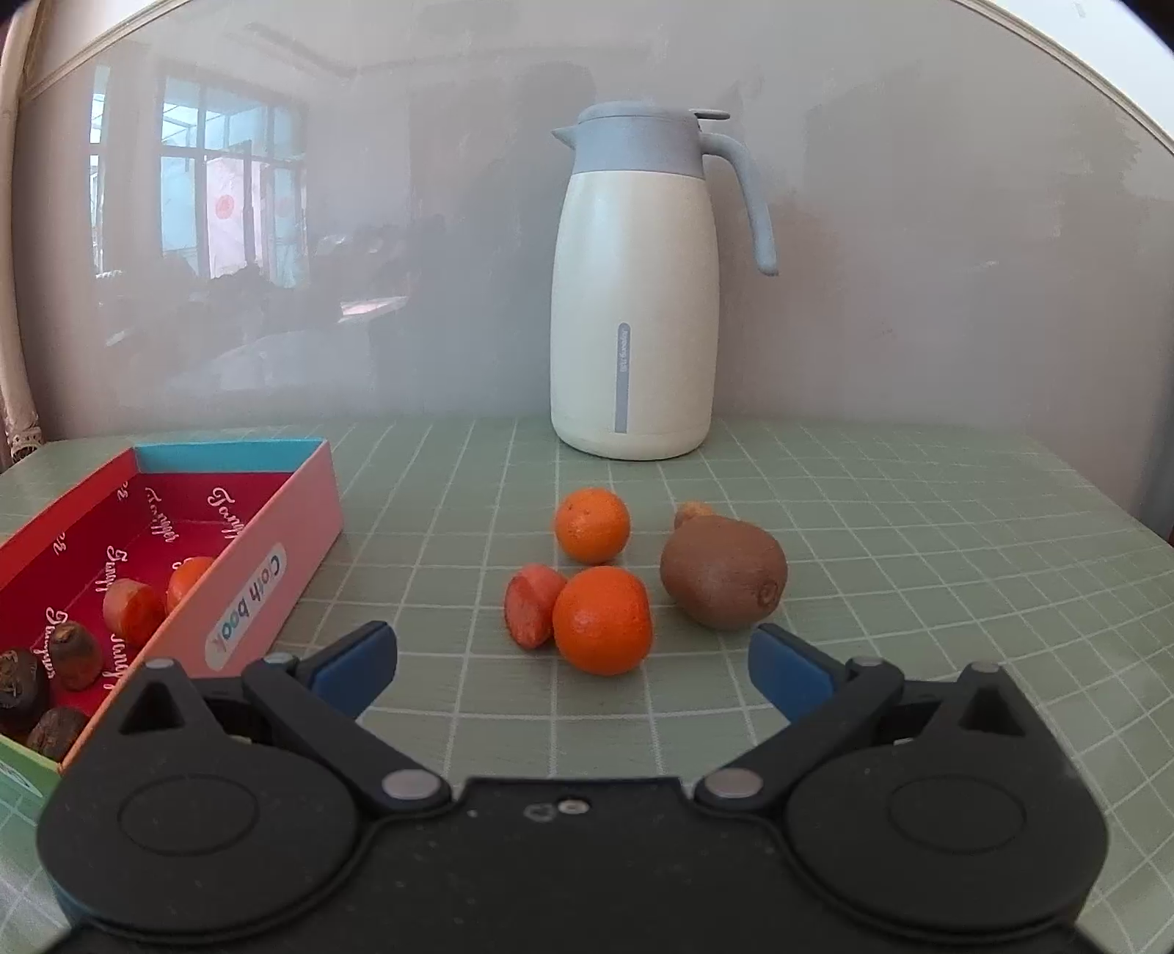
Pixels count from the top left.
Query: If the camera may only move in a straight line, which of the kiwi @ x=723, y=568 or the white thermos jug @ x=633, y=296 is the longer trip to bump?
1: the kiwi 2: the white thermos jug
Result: 2
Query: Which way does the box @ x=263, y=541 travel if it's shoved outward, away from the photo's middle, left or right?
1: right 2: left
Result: 2
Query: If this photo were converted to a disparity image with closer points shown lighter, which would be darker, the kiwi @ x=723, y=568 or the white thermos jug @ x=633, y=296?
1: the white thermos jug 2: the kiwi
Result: 1
